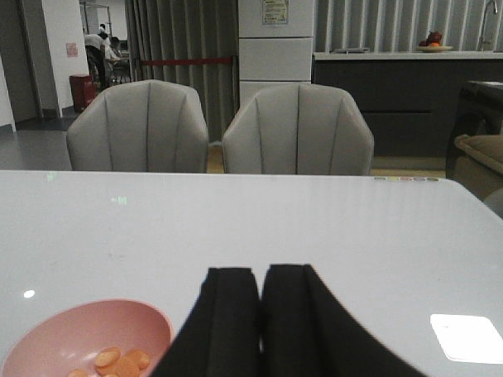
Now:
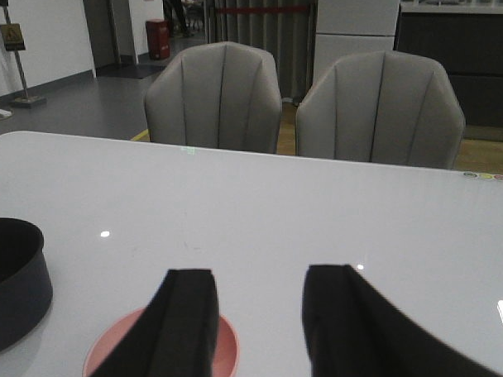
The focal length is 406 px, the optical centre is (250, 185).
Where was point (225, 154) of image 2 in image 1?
[152, 176]
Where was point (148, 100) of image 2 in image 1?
[70, 137]
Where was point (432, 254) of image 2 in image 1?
[350, 240]
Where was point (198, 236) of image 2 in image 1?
[123, 246]
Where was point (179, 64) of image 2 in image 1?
[102, 102]
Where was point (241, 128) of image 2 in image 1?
[169, 160]
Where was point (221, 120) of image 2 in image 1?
[149, 154]
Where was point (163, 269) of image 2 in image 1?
[84, 277]
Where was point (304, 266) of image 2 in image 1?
[233, 261]
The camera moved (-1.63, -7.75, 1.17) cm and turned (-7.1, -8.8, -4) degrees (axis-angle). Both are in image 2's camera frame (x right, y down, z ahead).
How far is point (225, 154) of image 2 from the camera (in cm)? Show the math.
Same point in image 1: (152, 176)
Lens distortion: small
Without the rotation = (152, 176) rotated by (7.1, 8.8, 4) degrees = (218, 121)
Disparity in y = 121 − 154 = -33 px
Pixels from centre = 121 − 185 = -64 px
Depth = (focal length × move down − pixels from centre × move ahead) ÷ disparity = (406 × (-7.75) − (-64) × 1.17) ÷ (-33) = (-3146.5 − (-74.88)) ÷ (-33) = -3071.62 ÷ (-33) = 93.1 cm
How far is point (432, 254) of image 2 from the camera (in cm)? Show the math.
Same point in image 1: (350, 240)
Lens distortion: small
Without the rotation = (350, 240) rotated by (7.1, 8.8, 4) degrees = (415, 200)
Disparity in y = 200 − 254 = -54 px
Pixels from centre = 200 − 185 = 15 px
Depth = (focal length × move down − pixels from centre × move ahead) ÷ disparity = (406 × (-7.75) − 15 × 1.17) ÷ (-54) = (-3146.5 − 17.55) ÷ (-54) = -3164.05 ÷ (-54) = 58.6 cm
